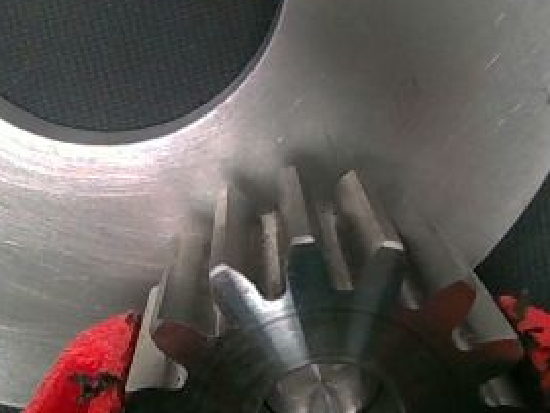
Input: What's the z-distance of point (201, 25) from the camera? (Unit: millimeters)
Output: 108 millimeters
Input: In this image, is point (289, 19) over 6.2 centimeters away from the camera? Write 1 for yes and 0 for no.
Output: 1
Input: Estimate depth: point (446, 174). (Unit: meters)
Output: 0.113 meters
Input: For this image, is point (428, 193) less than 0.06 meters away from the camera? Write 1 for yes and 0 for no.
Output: 0
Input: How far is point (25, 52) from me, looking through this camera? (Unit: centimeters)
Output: 10.8 centimeters
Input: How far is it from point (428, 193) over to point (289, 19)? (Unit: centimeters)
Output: 3.2 centimeters
